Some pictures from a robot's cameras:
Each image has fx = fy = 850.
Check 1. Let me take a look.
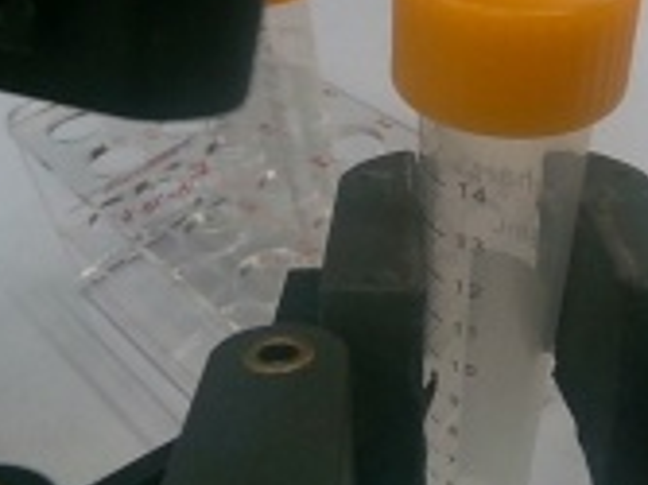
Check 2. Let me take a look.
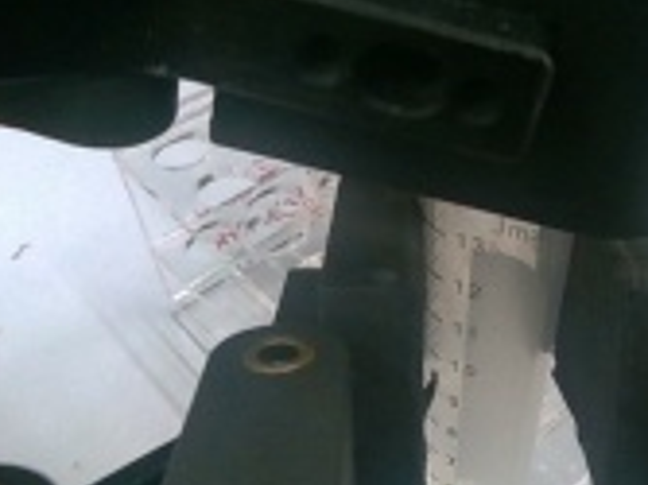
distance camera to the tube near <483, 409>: 100 millimeters
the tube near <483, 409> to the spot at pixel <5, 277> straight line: 263 millimeters
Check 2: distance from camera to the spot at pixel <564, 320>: 89 millimeters
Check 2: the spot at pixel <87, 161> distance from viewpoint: 373 millimeters
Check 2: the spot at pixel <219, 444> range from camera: 63 millimeters
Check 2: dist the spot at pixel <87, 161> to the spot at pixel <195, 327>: 117 millimeters
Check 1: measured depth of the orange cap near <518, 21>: 63 millimeters
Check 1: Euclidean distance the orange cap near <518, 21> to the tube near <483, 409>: 51 millimeters
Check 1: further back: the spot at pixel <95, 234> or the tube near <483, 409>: The spot at pixel <95, 234>
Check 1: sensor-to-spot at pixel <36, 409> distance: 276 millimeters
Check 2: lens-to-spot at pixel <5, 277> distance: 325 millimeters
